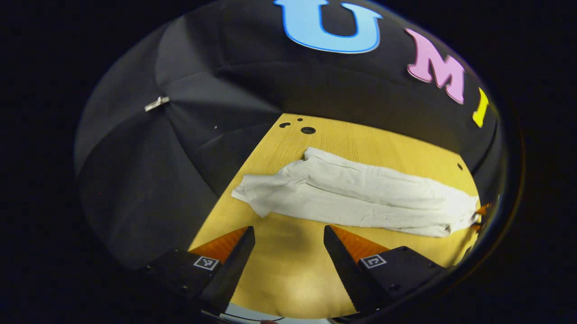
Check whether the distance from the camera to the point at column 272, row 257 exceeds 10 cm. Return JSON. Answer: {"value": true}
Check whether the distance from the camera to the point at column 405, row 141 exceeds 99 cm. Return JSON. Answer: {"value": false}
Check whether the distance from the camera to the point at column 411, row 154 exceeds 90 cm. Return JSON. Answer: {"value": false}
Check whether the distance from the camera to the point at column 340, row 204 exceeds 60 cm. Return JSON. Answer: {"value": false}
Check whether the distance from the camera to the point at column 386, row 162 exceeds 60 cm. Return JSON. Answer: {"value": false}
Check whether the distance from the camera to the point at column 322, row 240 exceeds 48 cm. Return JSON. Answer: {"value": false}
Estimate the camera's range to the point at column 338, row 224. Give it in cm. Return JSON. Answer: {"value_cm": 24.6}
